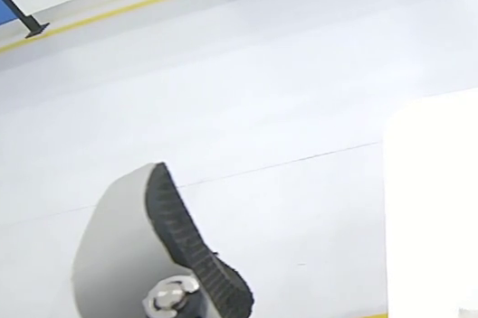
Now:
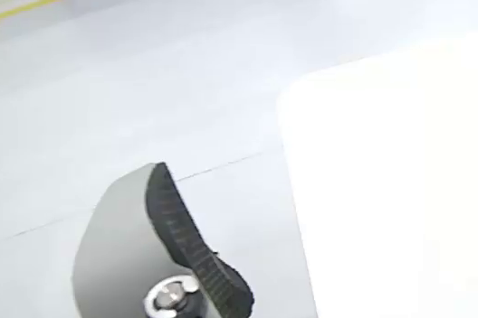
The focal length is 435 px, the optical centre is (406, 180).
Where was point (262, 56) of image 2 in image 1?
[386, 48]
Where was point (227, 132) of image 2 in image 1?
[345, 119]
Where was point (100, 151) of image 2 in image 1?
[239, 124]
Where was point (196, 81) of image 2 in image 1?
[325, 68]
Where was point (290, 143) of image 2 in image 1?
[387, 167]
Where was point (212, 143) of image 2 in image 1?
[331, 128]
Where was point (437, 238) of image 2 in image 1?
out of view
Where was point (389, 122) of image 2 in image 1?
out of view
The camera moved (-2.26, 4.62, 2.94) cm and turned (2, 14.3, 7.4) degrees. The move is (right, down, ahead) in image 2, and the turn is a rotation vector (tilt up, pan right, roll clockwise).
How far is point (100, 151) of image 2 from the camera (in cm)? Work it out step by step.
Same point in image 1: (239, 124)
Lens distortion: too large to triangulate
Depth ≈ 137.4 cm
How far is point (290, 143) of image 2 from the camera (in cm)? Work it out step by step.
Same point in image 1: (387, 167)
Lens distortion: small
Corrected for the turn = (387, 167) rotated by (-2, -14.3, -7.4) degrees = (274, 192)
Disparity in y = 192 - 143 = 49 px
Pixels from centre = 192 - 180 = 12 px
Depth = (focal length * move down - pixels from centre * move ahead) / disparity = (435 * 4.62 - 12 * 2.94) / 49 = (2009.7 - 35.28) / 49 = 1974.42 / 49 = 40.3 cm
